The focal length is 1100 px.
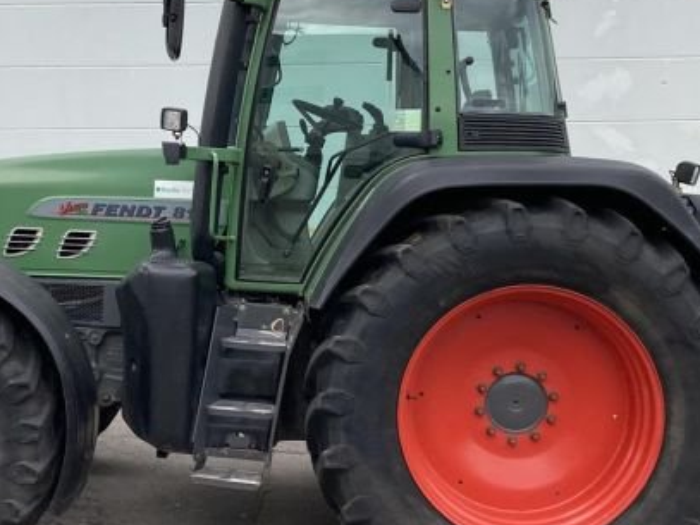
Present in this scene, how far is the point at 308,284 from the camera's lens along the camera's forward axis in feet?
13.1

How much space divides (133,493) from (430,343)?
2.04 metres

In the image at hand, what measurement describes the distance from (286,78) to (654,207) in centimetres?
139

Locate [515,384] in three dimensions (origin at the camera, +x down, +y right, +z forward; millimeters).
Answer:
(422, 568, 3865)

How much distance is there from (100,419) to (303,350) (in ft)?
4.55

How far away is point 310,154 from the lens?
13.4ft

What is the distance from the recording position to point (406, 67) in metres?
4.03

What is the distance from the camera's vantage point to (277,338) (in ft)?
13.2

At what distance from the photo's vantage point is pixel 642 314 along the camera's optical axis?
372 centimetres

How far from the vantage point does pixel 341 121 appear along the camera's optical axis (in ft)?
13.4

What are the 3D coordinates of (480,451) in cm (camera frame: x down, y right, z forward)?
(66, 45, 389)

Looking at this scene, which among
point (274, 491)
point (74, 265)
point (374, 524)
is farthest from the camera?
point (274, 491)

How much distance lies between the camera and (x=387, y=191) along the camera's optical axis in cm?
372

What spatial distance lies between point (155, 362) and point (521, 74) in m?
1.73

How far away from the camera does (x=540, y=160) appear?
12.5 ft

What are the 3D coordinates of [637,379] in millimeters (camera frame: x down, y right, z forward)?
(400, 980, 3855)

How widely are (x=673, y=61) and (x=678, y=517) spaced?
5.88m

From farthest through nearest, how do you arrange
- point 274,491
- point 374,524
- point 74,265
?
point 274,491 → point 74,265 → point 374,524

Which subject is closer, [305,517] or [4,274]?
[4,274]

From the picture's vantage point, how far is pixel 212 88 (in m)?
4.13

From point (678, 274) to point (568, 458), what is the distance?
75cm

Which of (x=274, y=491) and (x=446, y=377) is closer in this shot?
(x=446, y=377)
